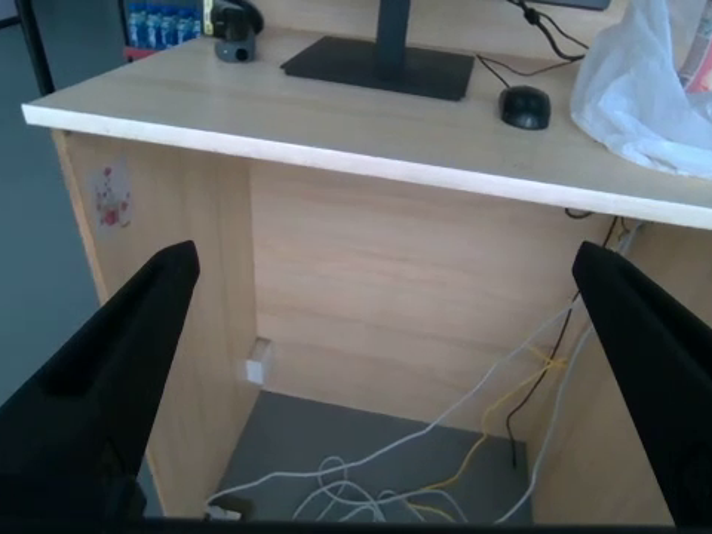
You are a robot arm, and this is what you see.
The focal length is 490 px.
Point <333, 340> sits 46 inches from the camera.
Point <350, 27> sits 30 inches from the camera.
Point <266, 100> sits 20 inches from the camera.
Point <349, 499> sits 44 inches from the camera.
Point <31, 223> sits 74 inches from the camera.
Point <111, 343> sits 4 inches from the camera.
